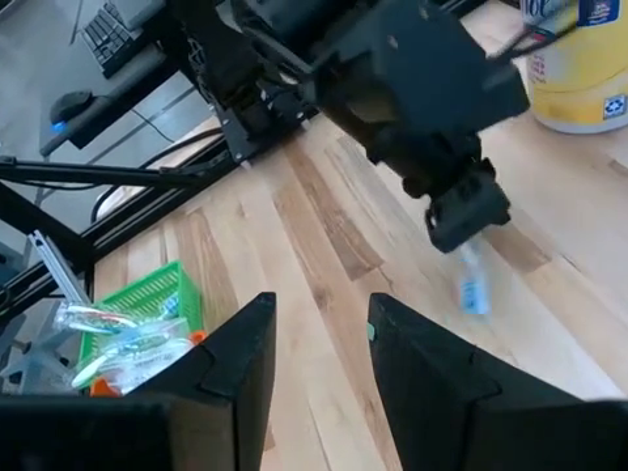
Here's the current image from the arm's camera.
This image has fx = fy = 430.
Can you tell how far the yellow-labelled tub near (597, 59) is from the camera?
35.9 centimeters
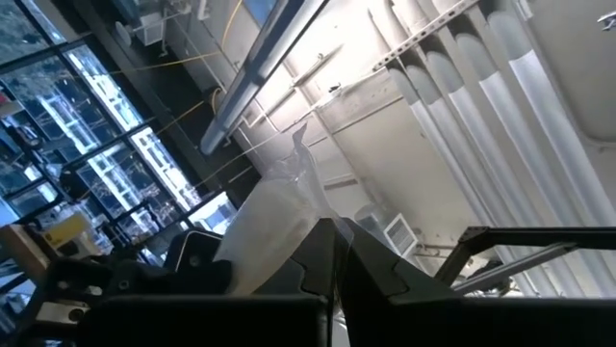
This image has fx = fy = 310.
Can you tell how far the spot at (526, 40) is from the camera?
125.2 centimeters
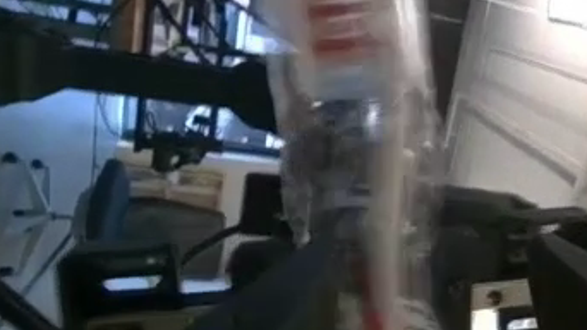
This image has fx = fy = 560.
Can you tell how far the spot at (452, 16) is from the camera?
464.2 centimeters
